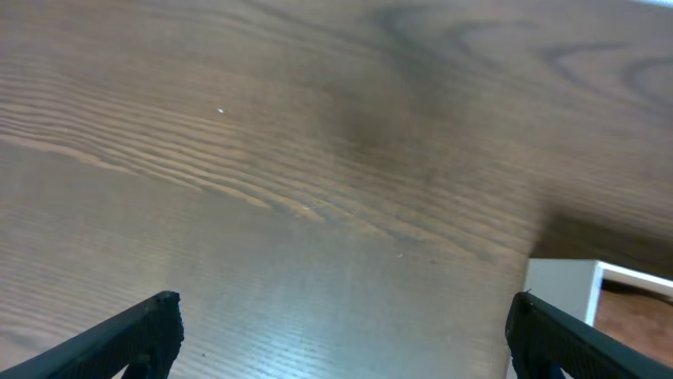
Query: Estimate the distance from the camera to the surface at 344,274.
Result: Approximately 0.352 metres
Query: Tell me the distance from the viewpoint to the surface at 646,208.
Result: Approximately 0.360 metres
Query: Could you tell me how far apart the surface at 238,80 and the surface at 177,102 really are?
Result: Approximately 0.074 metres
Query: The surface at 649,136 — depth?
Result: Approximately 0.373 metres
